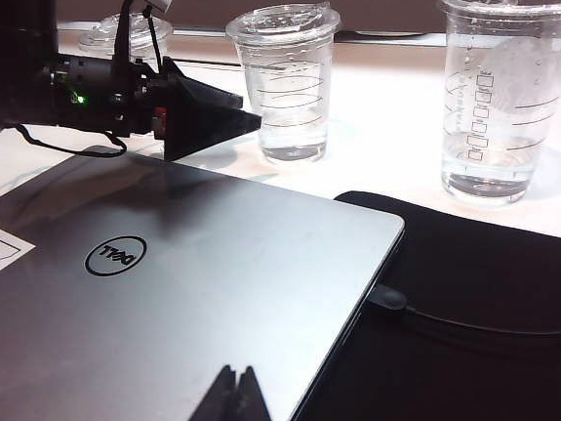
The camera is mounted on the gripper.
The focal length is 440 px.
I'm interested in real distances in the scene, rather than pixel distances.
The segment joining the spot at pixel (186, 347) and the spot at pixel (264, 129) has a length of 9.0 in.
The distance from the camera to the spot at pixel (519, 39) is 10.4 in.
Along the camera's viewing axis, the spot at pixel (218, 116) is 13.8 in out.
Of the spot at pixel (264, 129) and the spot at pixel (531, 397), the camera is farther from the spot at pixel (264, 129).
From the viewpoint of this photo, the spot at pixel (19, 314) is 10.4 in away.
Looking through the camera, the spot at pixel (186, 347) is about 9.1 in away.
